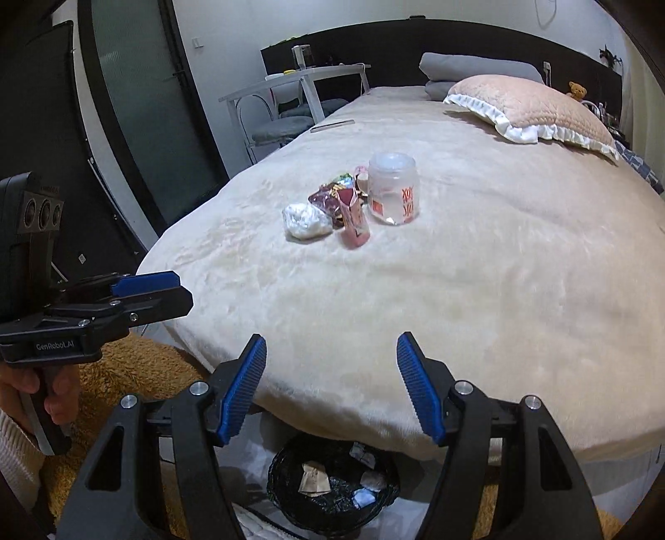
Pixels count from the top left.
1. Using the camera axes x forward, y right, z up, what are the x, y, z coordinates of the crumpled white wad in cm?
30.3, -2.8, 6.8
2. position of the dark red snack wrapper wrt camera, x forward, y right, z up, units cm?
33.2, -0.1, 10.3
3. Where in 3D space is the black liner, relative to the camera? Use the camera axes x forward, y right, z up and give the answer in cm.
43.8, 0.8, -49.4
